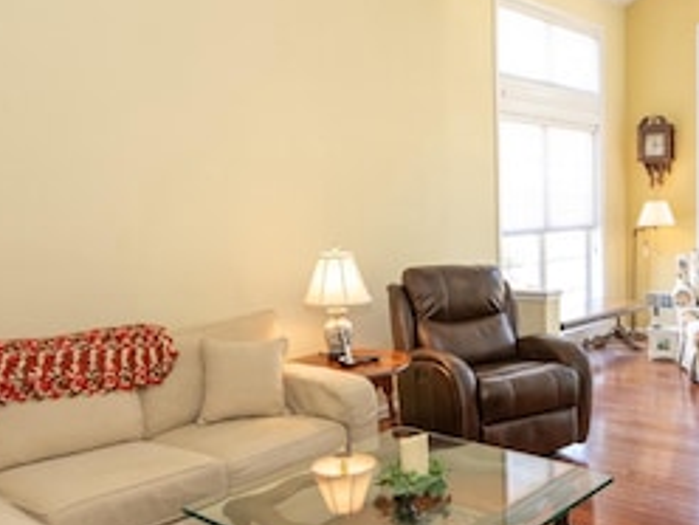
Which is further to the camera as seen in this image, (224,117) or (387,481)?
(224,117)

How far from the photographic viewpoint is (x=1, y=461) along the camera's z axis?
9.10ft

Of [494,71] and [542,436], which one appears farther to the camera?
[494,71]

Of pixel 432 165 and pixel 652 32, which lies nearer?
pixel 432 165

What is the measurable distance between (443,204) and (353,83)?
3.61 ft

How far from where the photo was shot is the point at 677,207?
21.7ft

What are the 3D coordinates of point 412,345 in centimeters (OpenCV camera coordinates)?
(37, 45, 397)

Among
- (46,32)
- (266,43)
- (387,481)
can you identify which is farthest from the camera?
(266,43)

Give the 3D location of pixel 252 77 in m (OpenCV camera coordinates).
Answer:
(-0.46, -0.95, 3.93)

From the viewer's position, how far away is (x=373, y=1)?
4521 mm

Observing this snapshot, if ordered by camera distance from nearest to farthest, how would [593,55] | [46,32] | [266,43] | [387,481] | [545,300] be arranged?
1. [387,481]
2. [46,32]
3. [266,43]
4. [545,300]
5. [593,55]

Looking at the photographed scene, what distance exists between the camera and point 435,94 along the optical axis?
495 centimetres

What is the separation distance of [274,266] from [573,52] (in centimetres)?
380

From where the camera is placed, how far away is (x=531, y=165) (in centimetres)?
594

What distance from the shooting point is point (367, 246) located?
14.9ft

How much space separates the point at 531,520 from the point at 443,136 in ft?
10.9

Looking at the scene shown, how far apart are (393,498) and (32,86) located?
7.20 ft

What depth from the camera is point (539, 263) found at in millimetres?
6016

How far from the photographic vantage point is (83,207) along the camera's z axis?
3370 mm

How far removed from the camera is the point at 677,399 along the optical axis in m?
4.74

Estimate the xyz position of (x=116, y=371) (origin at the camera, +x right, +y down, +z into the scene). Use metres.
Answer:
(-0.88, 0.43, 3.08)

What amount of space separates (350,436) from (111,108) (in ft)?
5.80

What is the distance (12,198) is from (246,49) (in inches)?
53.8
